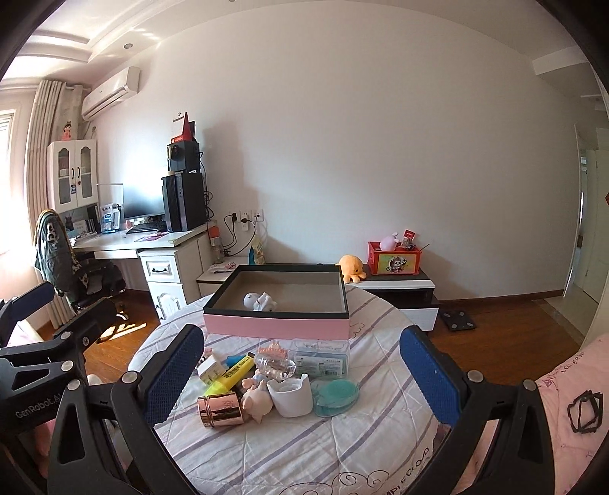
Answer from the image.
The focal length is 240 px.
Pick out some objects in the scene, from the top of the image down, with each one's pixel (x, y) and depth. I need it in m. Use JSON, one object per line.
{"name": "black computer tower", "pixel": [183, 156], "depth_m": 1.248}
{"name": "black computer tower", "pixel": [184, 195], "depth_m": 1.274}
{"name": "computer monitor", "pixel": [142, 196], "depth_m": 1.482}
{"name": "red storage box", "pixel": [400, 261], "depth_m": 1.388}
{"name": "orange octopus plush", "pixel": [351, 267], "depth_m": 1.348}
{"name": "pink box", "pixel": [311, 299], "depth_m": 0.562}
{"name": "white animal figurine", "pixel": [254, 301], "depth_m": 0.481}
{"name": "clear plastic box", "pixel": [326, 359], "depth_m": 0.317}
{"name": "small white box", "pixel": [211, 369], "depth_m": 0.300}
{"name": "yellow highlighter", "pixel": [223, 384], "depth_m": 0.288}
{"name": "white plastic holder", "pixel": [292, 397], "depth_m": 0.257}
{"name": "white animal figurine", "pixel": [257, 402], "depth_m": 0.249}
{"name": "rose gold metallic cup", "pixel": [223, 409], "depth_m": 0.233}

